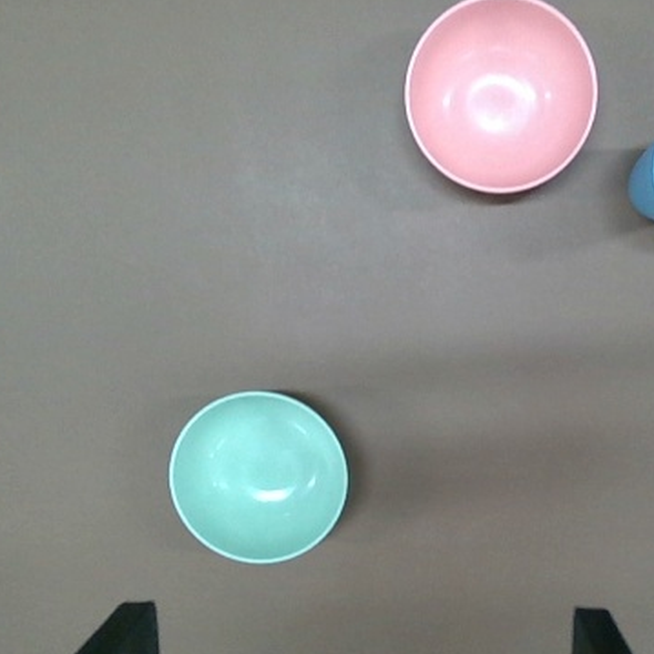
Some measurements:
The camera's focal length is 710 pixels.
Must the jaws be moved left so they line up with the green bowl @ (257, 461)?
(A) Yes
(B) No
A
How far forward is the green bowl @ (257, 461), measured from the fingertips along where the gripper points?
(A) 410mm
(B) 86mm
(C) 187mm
A
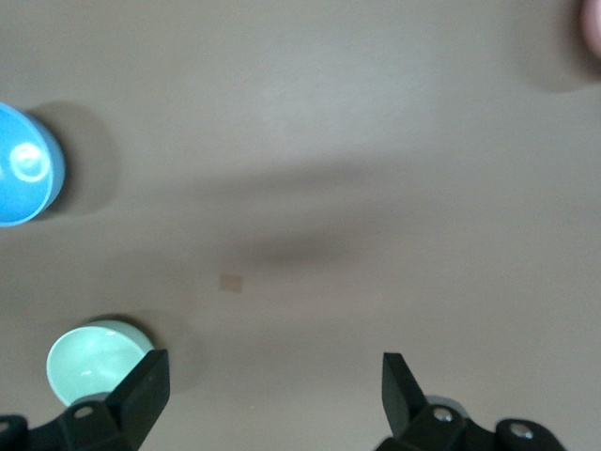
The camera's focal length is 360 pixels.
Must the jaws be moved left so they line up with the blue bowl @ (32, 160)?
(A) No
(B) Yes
B
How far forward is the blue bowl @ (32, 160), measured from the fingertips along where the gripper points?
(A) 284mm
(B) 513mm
A
